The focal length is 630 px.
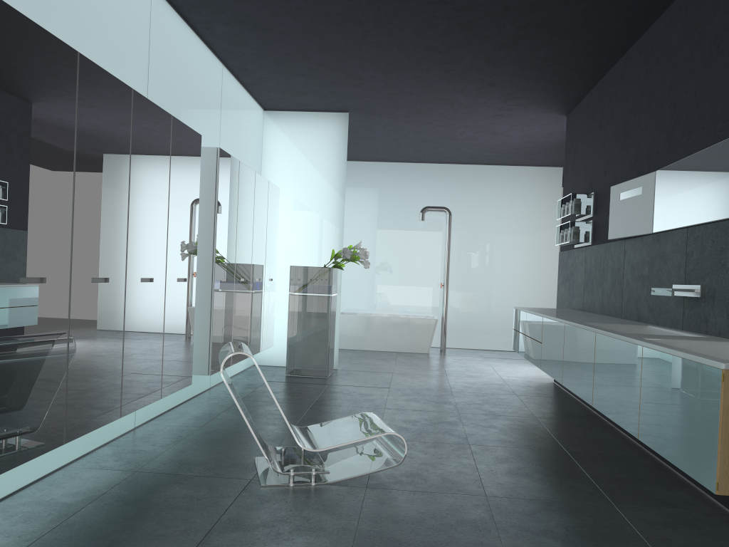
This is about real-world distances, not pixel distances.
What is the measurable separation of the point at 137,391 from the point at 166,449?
0.60 meters

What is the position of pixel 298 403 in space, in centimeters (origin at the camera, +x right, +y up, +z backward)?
(-71, -125, -677)

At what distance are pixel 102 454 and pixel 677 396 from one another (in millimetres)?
3834

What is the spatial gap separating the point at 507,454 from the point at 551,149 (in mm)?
7513

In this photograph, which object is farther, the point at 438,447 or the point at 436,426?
the point at 436,426

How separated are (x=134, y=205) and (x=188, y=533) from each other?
2.20 metres

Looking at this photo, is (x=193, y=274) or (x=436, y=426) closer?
(x=193, y=274)

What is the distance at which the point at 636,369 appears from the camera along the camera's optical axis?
144 inches

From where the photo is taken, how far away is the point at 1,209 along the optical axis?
294 centimetres

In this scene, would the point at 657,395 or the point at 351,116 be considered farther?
the point at 351,116

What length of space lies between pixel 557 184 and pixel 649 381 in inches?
391

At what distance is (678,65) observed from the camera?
5.10m

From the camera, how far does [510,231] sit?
1283cm

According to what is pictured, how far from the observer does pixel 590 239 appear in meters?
7.40

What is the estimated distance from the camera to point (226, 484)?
4.08 m

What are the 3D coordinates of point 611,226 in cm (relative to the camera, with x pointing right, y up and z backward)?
(246, 61, -627)

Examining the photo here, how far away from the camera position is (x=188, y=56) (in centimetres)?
625

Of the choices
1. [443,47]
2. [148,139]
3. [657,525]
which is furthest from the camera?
[443,47]

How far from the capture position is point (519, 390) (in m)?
8.17

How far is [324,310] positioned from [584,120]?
4.14m

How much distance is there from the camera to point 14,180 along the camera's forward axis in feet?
9.93

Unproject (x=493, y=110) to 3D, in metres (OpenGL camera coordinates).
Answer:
(1.80, 2.47, -8.80)

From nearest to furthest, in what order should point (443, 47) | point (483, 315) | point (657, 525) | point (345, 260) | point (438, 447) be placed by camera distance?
1. point (657, 525)
2. point (438, 447)
3. point (443, 47)
4. point (345, 260)
5. point (483, 315)
